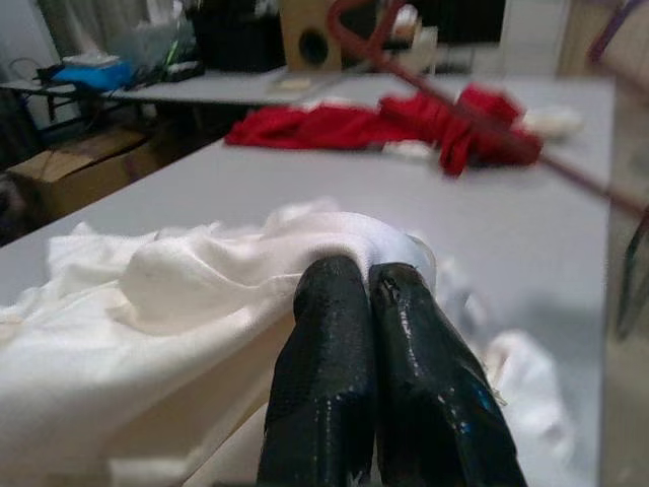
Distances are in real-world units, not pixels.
The straight-line distance between the spot at (598, 415) and the spot at (397, 312) is 28.2 cm.
The distance from the camera to the spot at (74, 287) is 37.8 cm.
The estimated depth of the spot at (510, 361) from the camera is 27.3 cm.
The real-world distance between the spot at (457, 190) and the spot at (535, 326) is approximately 24.2 cm.
distance from the spot at (330, 307) to the spot at (74, 287) is roughly 38.8 cm
The spot at (535, 326) has a depth from the camera of 33.8 cm.
Relative to the camera, the spot at (457, 190) sits at a depth of 53.6 cm.
